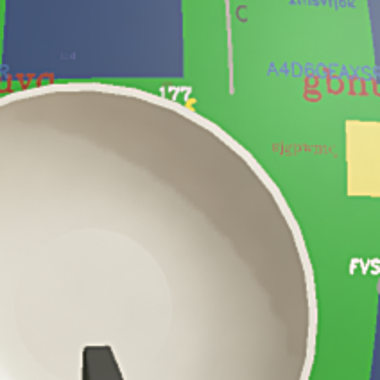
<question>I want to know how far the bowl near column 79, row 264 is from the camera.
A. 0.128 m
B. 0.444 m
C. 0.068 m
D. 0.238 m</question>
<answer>D.</answer>
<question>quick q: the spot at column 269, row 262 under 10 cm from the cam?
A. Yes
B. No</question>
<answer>B.</answer>
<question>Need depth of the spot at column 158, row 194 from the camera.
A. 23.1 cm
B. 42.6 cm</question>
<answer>A.</answer>
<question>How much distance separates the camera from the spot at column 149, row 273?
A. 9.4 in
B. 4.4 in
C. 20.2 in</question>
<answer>A.</answer>
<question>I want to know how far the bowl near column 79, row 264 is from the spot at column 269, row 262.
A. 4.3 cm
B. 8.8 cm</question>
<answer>B.</answer>
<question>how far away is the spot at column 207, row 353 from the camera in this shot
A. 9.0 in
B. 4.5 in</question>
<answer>A.</answer>
